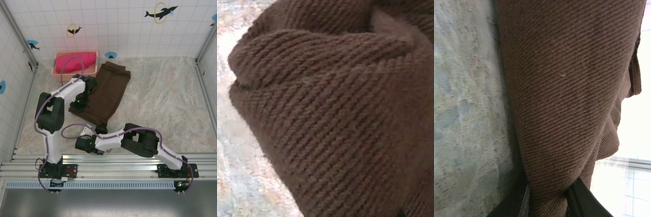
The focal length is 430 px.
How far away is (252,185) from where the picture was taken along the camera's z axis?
16.6 cm

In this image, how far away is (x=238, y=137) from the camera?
163 mm

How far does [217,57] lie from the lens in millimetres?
157

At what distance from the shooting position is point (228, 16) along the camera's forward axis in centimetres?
15.2

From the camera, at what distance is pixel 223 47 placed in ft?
0.511

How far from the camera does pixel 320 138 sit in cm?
7.5
